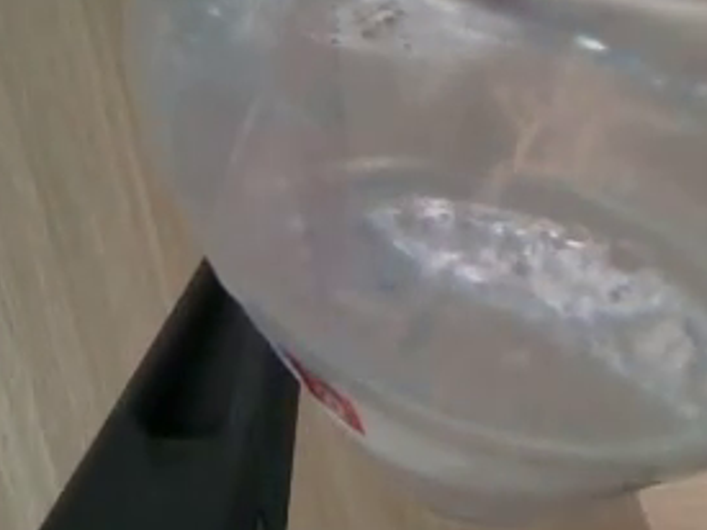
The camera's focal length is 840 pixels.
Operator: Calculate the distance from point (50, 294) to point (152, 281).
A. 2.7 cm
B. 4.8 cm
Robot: B
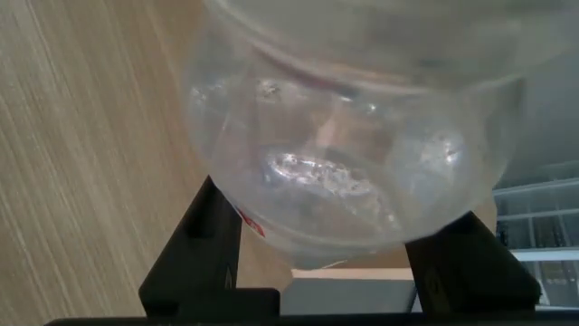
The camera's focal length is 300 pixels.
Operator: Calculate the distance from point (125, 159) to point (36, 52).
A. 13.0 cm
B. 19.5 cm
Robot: A
